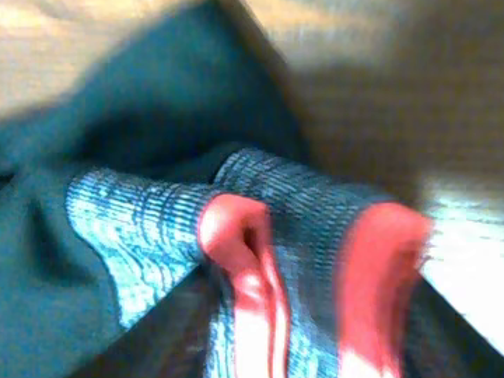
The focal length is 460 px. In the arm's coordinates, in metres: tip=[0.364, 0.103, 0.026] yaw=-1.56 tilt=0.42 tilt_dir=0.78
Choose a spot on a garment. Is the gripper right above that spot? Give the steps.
Garment: at (46, 280)
Going straight down, the gripper lands at: (304, 300)
Offset right in the image ~ -0.093 m
Offset up in the image ~ -0.019 m (measured in the arm's xy plane; from this camera angle, the point appears above the landing spot)
Image right, in the arm's axes = (cos(yaw), sin(yaw)) = (cos(-1.56), sin(-1.56)) = (0.011, -1.000)
Image up, in the arm's axes = (-sin(yaw), cos(yaw)) = (1.000, 0.011)
Move = offset right * image right + offset up * image up = -0.093 * (0.011, -1.000) + (-0.019) * (1.000, 0.011) = (-0.020, 0.093) m
Goal = tip + move = (0.364, 0.103) + (-0.020, 0.093) = (0.344, 0.196) m
Distance to move = sqrt((-0.020)**2 + 0.093**2) = 0.095 m
Lined up (within 0.02 m)? 0.095 >= 0.02, so no
